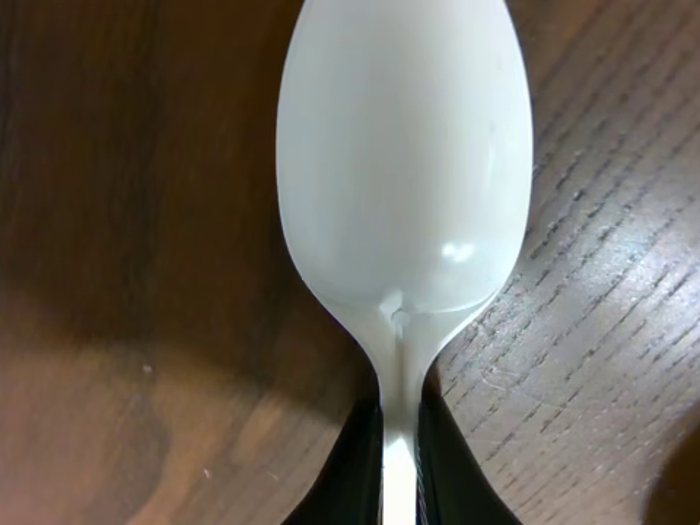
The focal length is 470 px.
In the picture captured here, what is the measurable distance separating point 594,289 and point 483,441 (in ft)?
0.127

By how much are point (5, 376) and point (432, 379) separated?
0.077m

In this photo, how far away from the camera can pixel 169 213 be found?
7.2 centimetres

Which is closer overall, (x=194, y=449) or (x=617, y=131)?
(x=617, y=131)

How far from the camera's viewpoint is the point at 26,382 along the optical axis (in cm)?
9.1

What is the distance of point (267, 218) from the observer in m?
0.071

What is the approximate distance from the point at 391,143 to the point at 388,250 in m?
0.016

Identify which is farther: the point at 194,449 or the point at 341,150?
the point at 194,449

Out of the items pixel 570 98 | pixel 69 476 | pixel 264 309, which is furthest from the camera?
pixel 69 476

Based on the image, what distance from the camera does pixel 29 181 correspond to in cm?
7.1

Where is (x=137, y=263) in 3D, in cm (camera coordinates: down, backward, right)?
(0.0, -7.7, -3.3)

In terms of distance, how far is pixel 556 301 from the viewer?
7.5cm

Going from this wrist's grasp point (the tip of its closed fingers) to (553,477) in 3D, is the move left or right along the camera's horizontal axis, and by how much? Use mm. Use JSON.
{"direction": "right", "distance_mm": 35}

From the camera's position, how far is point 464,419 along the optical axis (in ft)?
0.294

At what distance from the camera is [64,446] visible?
0.326 ft

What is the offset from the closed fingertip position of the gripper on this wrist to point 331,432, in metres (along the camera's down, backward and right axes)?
(-0.001, 0.001, -0.012)

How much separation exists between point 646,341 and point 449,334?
0.116 feet

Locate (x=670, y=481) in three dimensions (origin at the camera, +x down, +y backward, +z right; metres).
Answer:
(0.048, -0.097, 0.070)

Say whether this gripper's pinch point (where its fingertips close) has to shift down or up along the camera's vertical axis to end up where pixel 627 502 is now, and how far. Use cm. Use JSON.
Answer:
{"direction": "down", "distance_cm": 2.0}

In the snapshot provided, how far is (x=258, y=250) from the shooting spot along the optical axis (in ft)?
0.244

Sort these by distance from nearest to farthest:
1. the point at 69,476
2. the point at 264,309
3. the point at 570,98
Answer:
the point at 570,98 < the point at 264,309 < the point at 69,476

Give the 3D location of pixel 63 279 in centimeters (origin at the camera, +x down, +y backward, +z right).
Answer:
(0.3, -7.9, -4.5)

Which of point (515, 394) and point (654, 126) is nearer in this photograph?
point (654, 126)

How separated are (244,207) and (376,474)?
4.2 centimetres

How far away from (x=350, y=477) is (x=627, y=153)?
58 mm

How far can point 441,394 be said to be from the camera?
0.086m

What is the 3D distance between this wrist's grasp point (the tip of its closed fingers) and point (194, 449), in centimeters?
3.9
